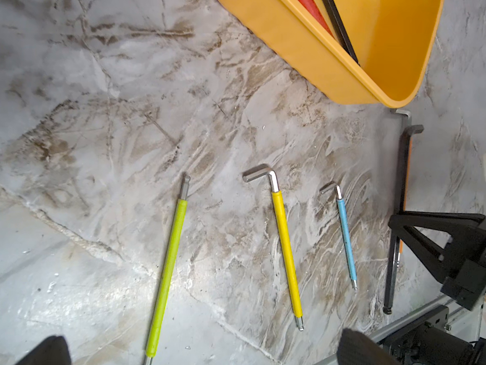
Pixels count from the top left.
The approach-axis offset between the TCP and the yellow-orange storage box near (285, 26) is 17 cm.
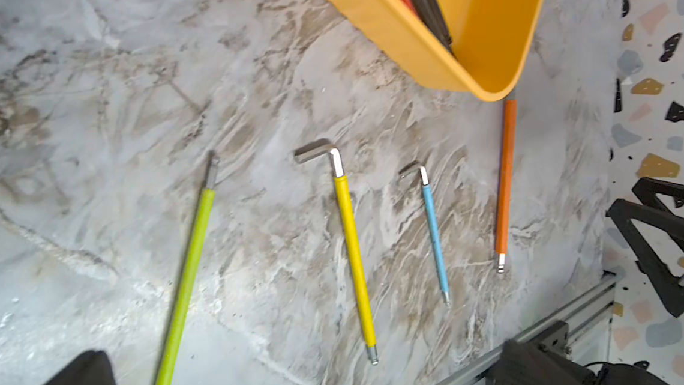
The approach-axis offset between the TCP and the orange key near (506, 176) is 31 cm.
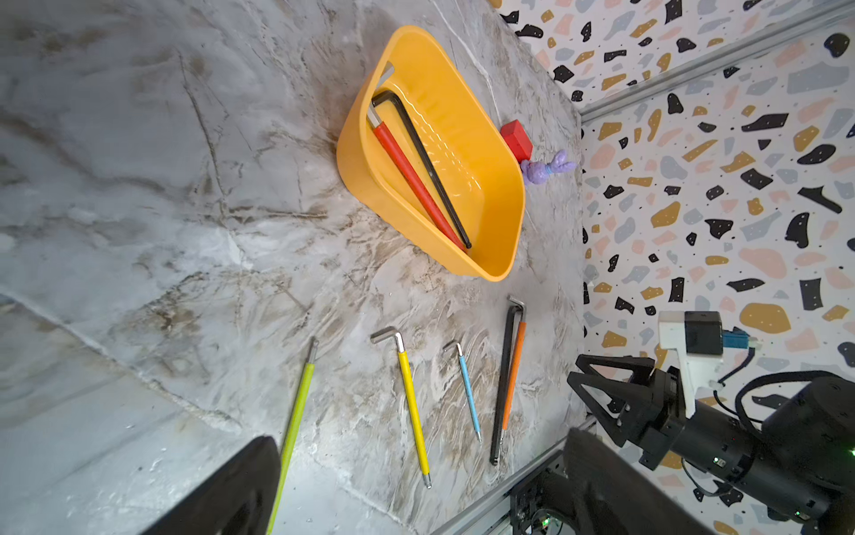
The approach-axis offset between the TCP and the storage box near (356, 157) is 20 cm.
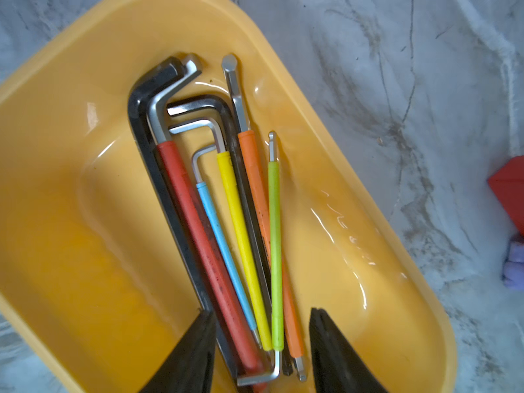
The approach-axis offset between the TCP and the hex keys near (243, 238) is 6 cm.
